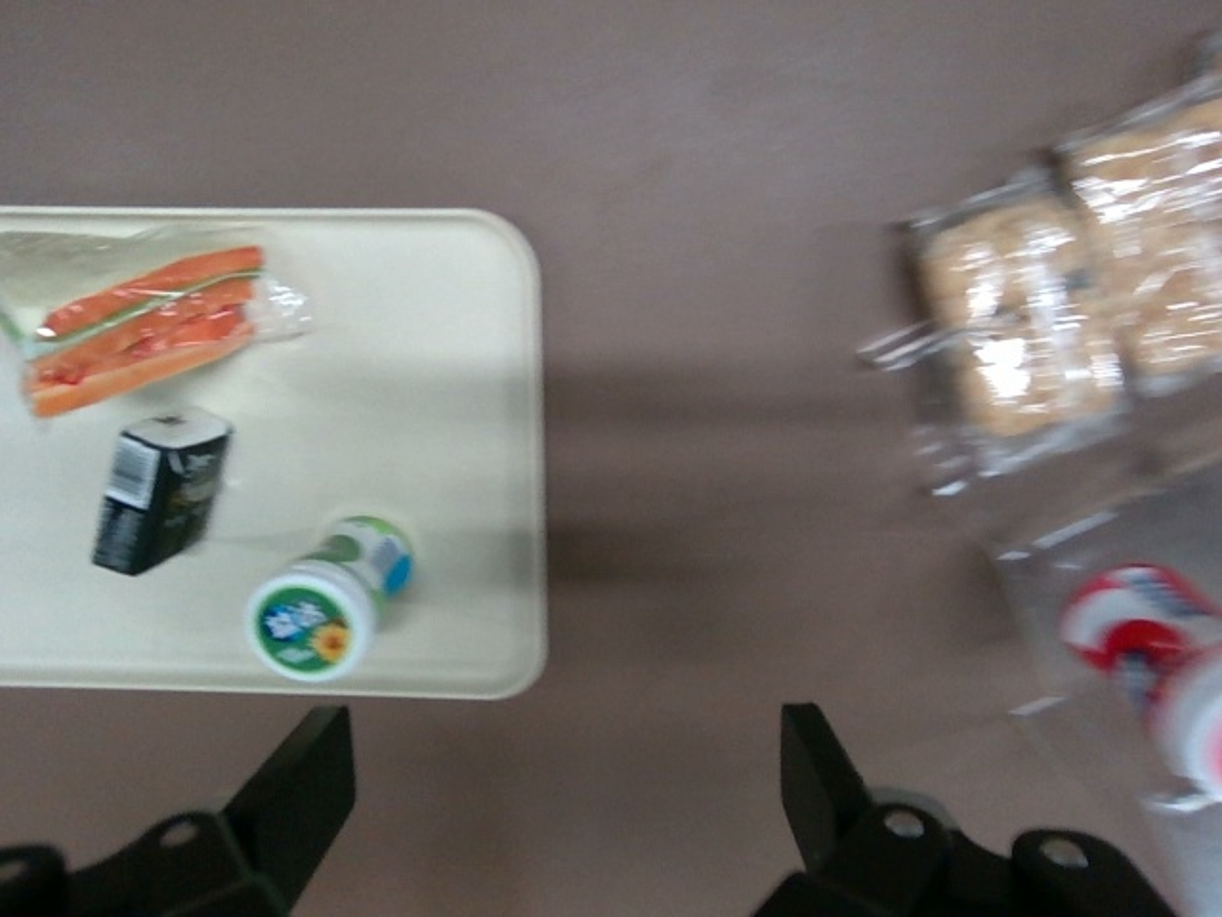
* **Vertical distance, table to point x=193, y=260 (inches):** 1.3
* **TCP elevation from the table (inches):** 9.6
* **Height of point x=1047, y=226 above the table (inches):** 1.6
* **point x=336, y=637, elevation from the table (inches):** 3.3
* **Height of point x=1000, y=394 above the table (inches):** 2.1
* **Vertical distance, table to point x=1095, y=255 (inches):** 1.4
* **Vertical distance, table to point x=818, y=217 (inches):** 0.0
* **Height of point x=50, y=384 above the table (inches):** 4.0
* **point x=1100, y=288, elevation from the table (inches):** 1.5
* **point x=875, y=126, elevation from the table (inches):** 0.0
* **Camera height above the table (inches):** 14.9
